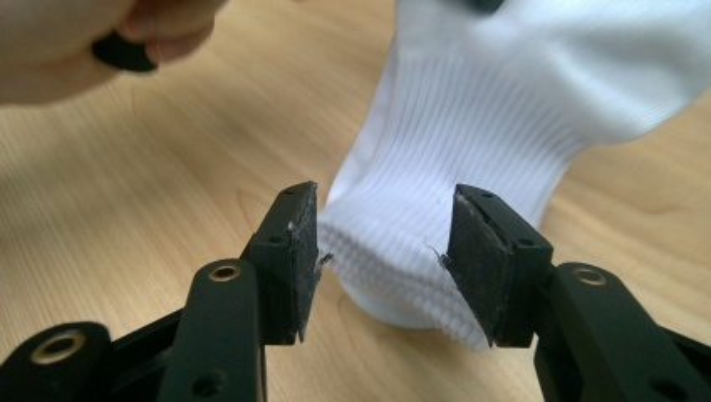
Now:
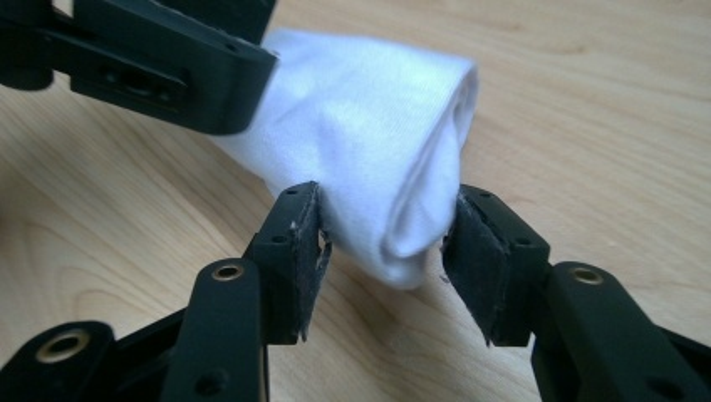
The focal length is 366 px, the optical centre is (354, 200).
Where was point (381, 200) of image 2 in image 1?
moved
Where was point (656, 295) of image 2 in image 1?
out of view
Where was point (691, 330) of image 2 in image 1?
out of view
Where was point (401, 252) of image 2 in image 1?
moved
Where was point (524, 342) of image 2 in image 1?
on the gripper
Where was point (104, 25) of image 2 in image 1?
moved
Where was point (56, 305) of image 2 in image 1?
hidden
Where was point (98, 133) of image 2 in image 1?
[283, 122]
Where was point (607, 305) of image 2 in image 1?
on the gripper
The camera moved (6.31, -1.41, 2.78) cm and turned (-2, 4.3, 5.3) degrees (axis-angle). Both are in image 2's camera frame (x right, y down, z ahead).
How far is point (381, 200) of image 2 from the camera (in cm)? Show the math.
Same point in image 1: it moved, so can't triangulate
Depth by eye ≈ 8.0 cm
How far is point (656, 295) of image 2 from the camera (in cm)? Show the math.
Same point in image 1: out of view, so can't triangulate
Depth by eye ≈ 11.5 cm
